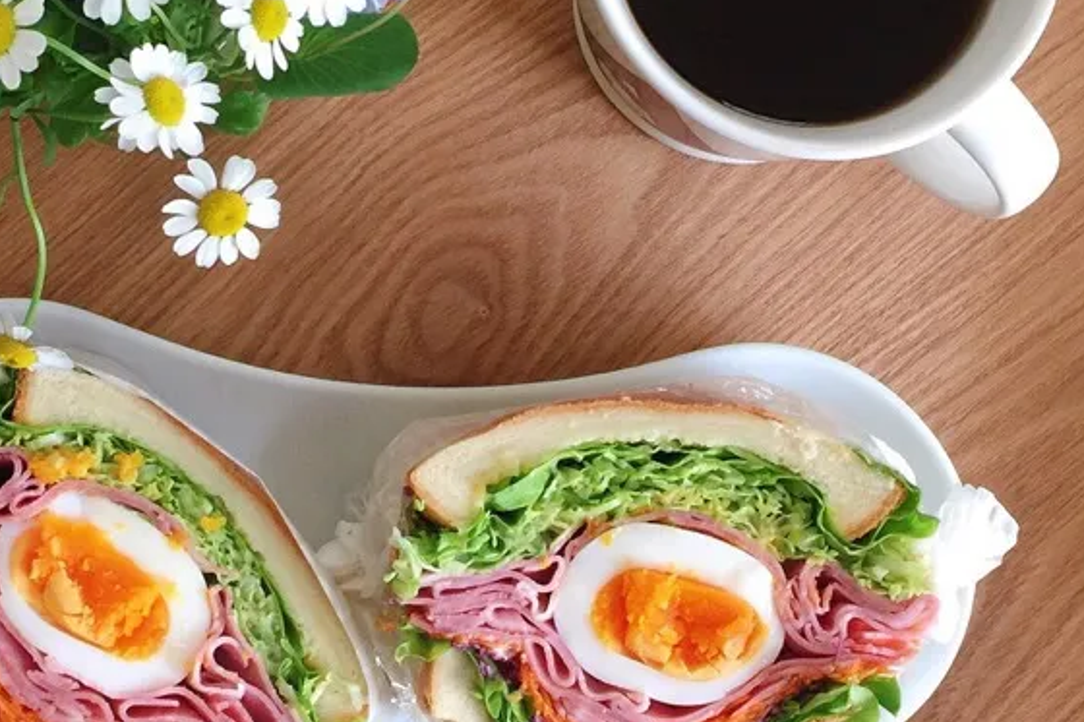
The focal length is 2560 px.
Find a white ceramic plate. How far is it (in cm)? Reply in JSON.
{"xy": [328, 486], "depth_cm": 54.3}
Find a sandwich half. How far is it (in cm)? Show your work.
Location: (657, 602)
Opposite edges: (397, 599), (935, 606)
Apparent size = √((935 - 397)² + (606 - 599)²) = 538 px
Real size ≈ 11.0 cm
Depth = focal length · real size / apparent size = 2560 · 11.0 / 538 = 52.3 cm
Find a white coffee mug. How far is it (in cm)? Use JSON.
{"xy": [978, 84], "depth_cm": 47.8}
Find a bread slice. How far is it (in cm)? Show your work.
Location: (651, 422)
Opposite edges: (415, 465), (903, 484)
Apparent size = √((903 - 415)² + (484 - 465)²) = 488 px
Real size ≈ 9.9 cm
Depth = focal length · real size / apparent size = 2560 · 9.9 / 488 = 51.9 cm
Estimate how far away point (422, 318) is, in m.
0.54
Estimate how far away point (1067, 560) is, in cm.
54.1
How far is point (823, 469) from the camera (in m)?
0.52
